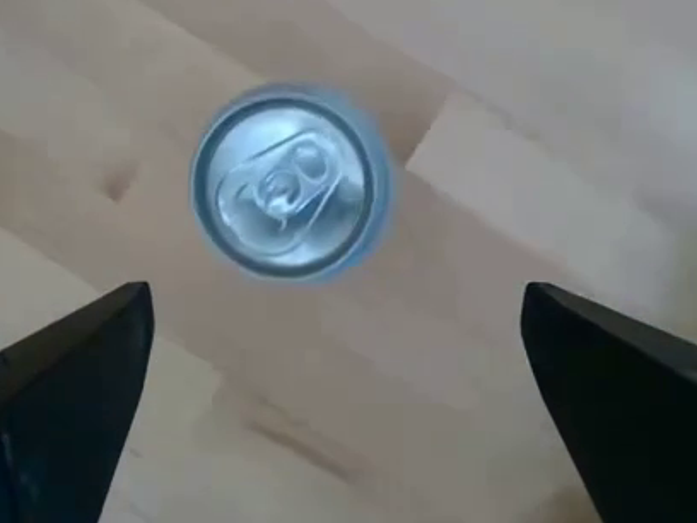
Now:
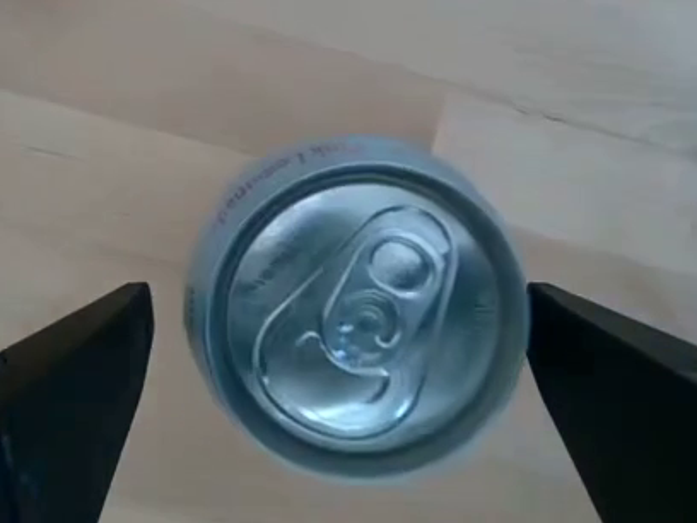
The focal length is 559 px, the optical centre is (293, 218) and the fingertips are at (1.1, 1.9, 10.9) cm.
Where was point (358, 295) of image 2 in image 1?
[282, 171]
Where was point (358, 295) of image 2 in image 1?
[282, 171]
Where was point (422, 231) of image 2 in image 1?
[328, 145]
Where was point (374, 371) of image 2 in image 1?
[280, 218]
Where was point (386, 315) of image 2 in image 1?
[294, 186]
